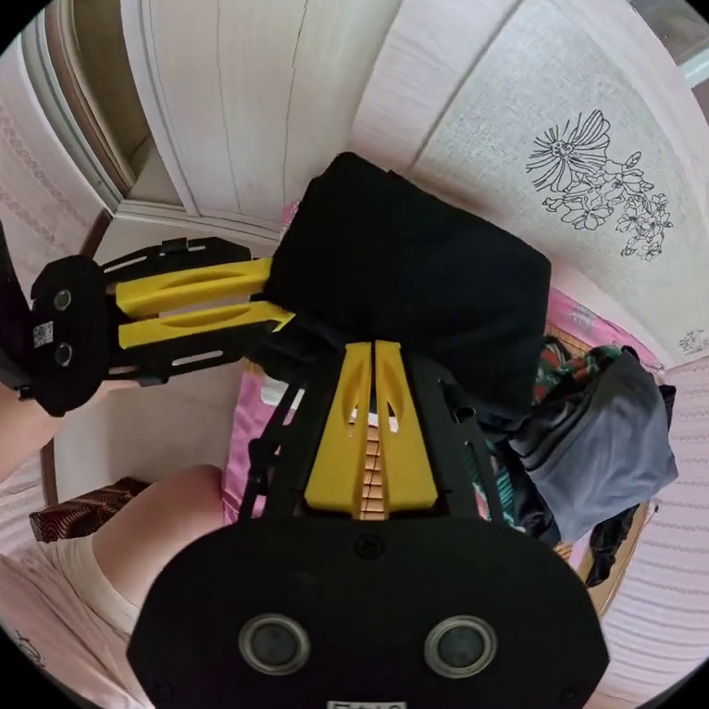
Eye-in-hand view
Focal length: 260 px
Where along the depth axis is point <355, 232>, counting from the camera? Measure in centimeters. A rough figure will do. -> 17 cm, roughly.
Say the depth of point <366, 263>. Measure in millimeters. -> Somewhere near 170 mm.
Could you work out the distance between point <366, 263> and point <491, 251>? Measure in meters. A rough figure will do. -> Approximately 0.10 m.
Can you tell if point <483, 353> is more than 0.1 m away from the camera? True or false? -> True.
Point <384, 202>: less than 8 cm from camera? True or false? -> False.
